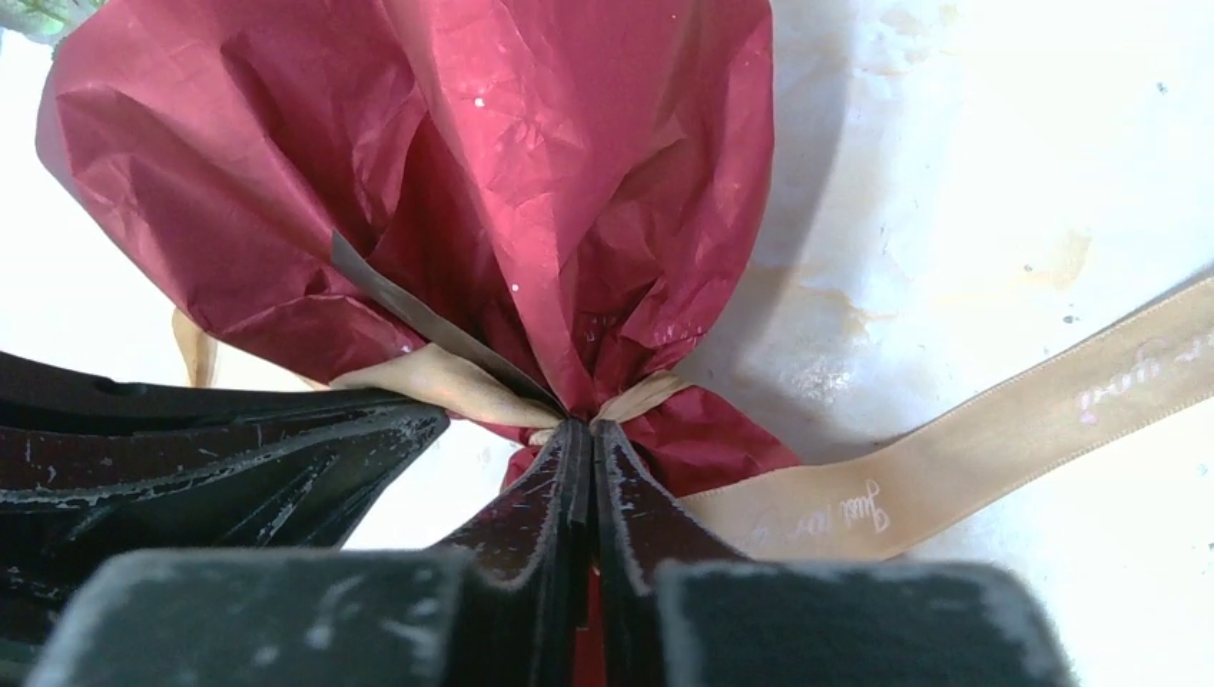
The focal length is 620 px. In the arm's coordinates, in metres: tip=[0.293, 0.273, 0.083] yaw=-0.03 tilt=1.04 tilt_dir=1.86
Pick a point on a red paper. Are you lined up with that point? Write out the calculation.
Red paper: pixel (520, 142)
Spot straight below the gripper: (691, 425)
Gap right in the image ~ 0.003 m
Gap up in the image ~ 0.058 m
Image right, in the arm's axes = (cos(yaw), sin(yaw)) = (cos(-0.03), sin(-0.03)) = (1.000, -0.030)
Image up, in the arm's axes = (-sin(yaw), cos(yaw)) = (0.030, 1.000)
Move = gap right * image right + gap up * image up = 0.003 * (1.000, -0.030) + 0.058 * (0.030, 1.000) = (0.005, 0.058) m
Goal = tip + move = (0.293, 0.273) + (0.005, 0.058) = (0.298, 0.331) m
Length of the move = sqrt(0.005**2 + 0.058**2) = 0.058 m
Lined up (within 0.02 m)? 0.058 >= 0.02, so no
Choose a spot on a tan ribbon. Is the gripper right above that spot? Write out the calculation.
Tan ribbon: pixel (858, 508)
Spot straight below the gripper: (691, 425)
Gap right in the image ~ 0.053 m
Gap up in the image ~ -0.023 m
Image right, in the arm's axes = (cos(yaw), sin(yaw)) = (cos(-0.03), sin(-0.03)) = (1.000, -0.030)
Image up, in the arm's axes = (-sin(yaw), cos(yaw)) = (0.030, 1.000)
Move = gap right * image right + gap up * image up = 0.053 * (1.000, -0.030) + (-0.023) * (0.030, 1.000) = (0.052, -0.025) m
Goal = tip + move = (0.293, 0.273) + (0.052, -0.025) = (0.345, 0.248) m
Length of the move = sqrt(0.052**2 + (-0.025)**2) = 0.058 m
Lined up (within 0.02 m)? 0.058 >= 0.02, so no
